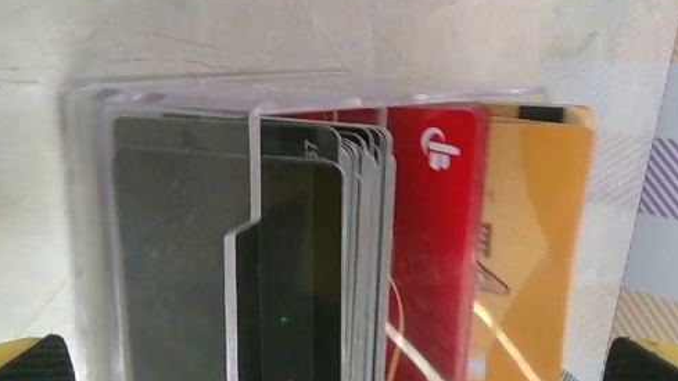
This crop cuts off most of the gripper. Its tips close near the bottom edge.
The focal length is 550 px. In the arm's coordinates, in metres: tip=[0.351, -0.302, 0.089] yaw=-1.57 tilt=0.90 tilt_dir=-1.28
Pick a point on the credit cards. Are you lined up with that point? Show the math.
Credit cards: at (431, 258)
Going straight down, the gripper lands at: (123, 265)
Error right in the image ≈ 0.061 m
Error up in the image ≈ -0.004 m
Image right, in the arm's axes = (cos(yaw), sin(yaw)) = (cos(-1.57), sin(-1.57)) = (0.001, -1.000)
Image up, in the arm's axes = (-sin(yaw), cos(yaw)) = (1.000, 0.001)
Move = error right × image right + error up × image up = 0.061 × (0.001, -1.000) + (-0.004) × (1.000, 0.001) = (-0.004, -0.061) m
New position = tip + move = (0.351, -0.302) + (-0.004, -0.061) = (0.347, -0.363) m
Distance to move = √((-0.004)² + (-0.061)²) = 0.061 m
Lined up (within 0.02 m)? 0.061 ≥ 0.02, so no
